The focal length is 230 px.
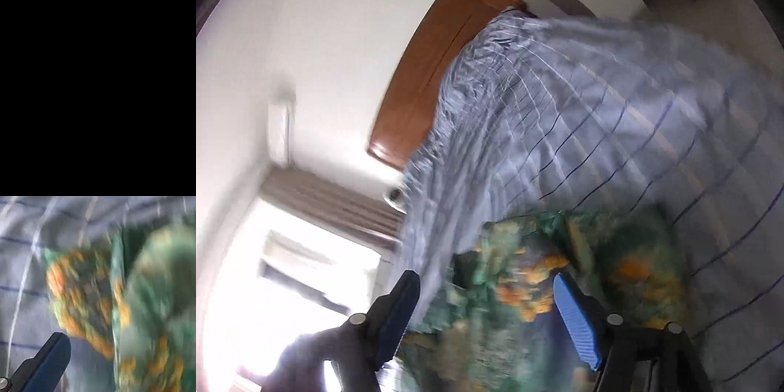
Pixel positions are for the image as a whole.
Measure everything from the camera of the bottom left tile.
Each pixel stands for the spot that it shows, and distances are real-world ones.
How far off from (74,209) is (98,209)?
0.103 feet

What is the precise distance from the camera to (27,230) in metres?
0.230

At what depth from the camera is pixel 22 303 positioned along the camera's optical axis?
202 millimetres

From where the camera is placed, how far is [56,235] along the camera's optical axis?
0.236m

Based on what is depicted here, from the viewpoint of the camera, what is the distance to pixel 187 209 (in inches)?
12.32

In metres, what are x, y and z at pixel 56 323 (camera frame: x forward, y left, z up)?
(0.201, 0.038, -0.026)

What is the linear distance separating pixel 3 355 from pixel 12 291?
0.060 meters

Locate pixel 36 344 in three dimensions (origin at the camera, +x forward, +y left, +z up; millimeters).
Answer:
(189, 54, -43)

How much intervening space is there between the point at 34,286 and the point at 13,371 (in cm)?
7.9

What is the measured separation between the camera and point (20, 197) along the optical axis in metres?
0.243

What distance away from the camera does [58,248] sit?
0.231m

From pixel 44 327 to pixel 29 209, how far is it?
0.430ft

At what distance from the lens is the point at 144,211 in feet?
0.943

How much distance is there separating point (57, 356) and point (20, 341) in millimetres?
98

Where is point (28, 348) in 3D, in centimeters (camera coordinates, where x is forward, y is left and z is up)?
(18.5, 6.1, -4.6)

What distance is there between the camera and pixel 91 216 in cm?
26.0

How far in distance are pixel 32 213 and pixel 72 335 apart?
0.482 ft

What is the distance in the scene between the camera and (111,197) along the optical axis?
28.1cm
